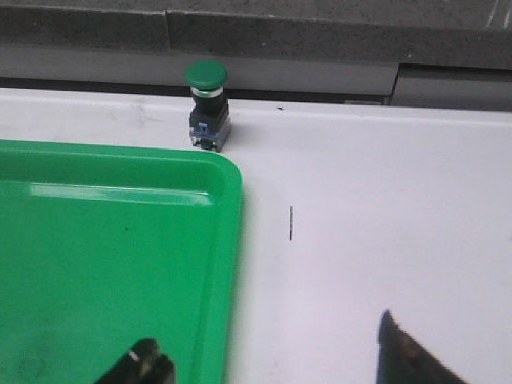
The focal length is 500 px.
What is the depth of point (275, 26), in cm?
46.4
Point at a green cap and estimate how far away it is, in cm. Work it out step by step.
Position in the image: (207, 74)
Edge pixels: (185, 74), (227, 74)
Size in pixels = 227 - 185 = 42 px
Physical size ≈ 3.6 cm
Distance from the camera = focal length × physical size / size in pixels = 500 × 3.6 / 42 = 42.9 cm
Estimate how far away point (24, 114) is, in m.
0.510
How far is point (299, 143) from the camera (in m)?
0.496
